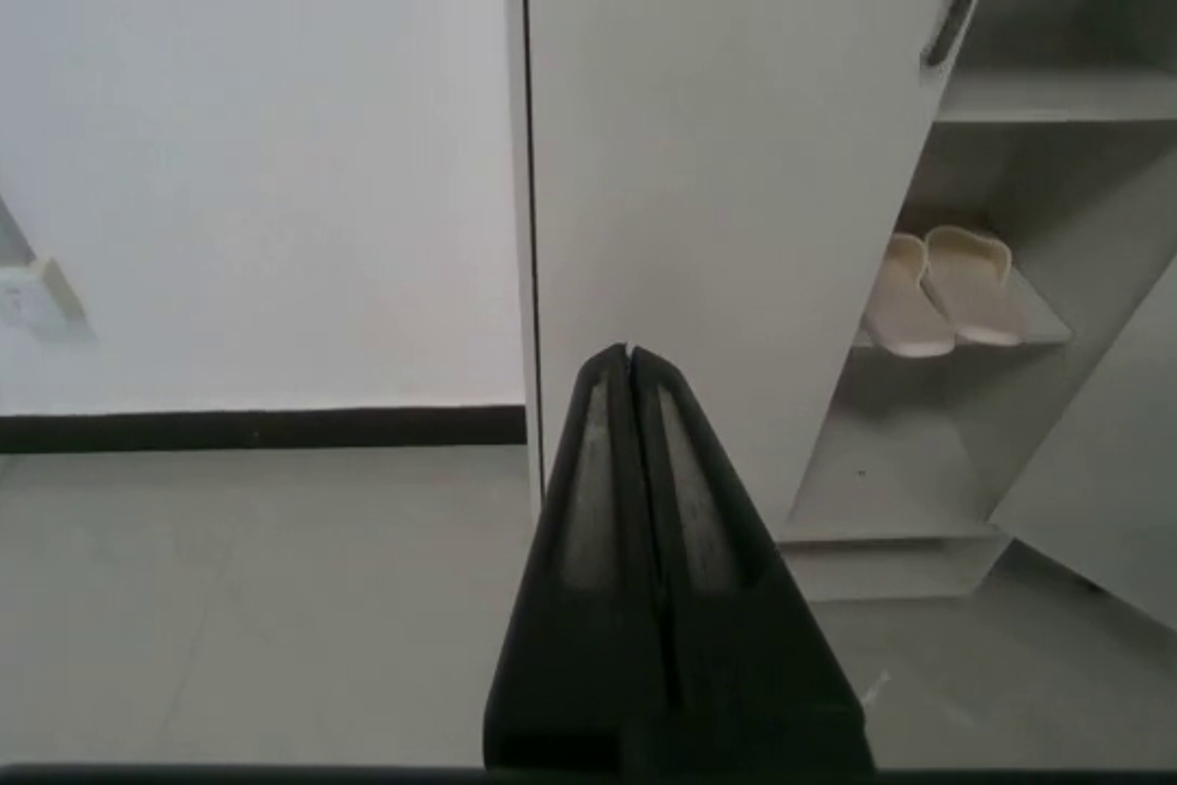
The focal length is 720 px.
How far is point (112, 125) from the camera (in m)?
0.726
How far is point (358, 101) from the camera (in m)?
0.715
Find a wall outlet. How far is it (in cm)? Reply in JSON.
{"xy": [29, 293], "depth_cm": 82.9}
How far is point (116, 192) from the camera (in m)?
0.775
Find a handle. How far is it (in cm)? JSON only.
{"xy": [933, 53], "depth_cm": 42.0}
